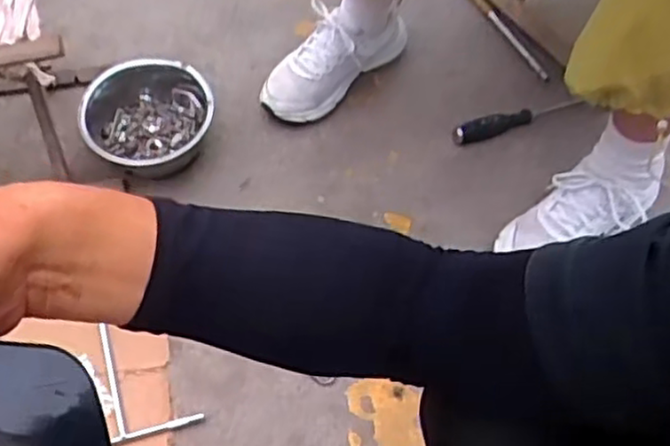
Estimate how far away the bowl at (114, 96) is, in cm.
99.4
